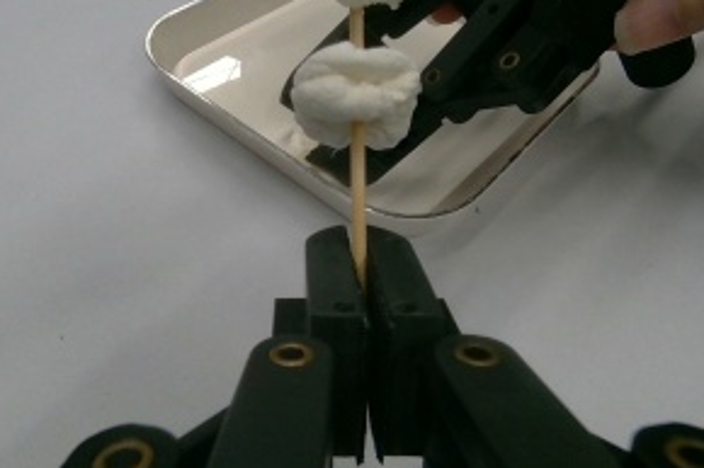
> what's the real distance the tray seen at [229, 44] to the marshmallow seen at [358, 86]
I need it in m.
The vector from the tray seen at [229, 44] to the marshmallow seen at [358, 86] has a length of 0.16 meters.
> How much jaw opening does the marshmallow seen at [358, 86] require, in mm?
A gripper closing on the marshmallow seen at [358, 86] needs an opening of about 23 millimeters.
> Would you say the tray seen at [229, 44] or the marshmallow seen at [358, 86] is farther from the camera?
Of the tray seen at [229, 44] and the marshmallow seen at [358, 86], the one farther from the camera is the tray.
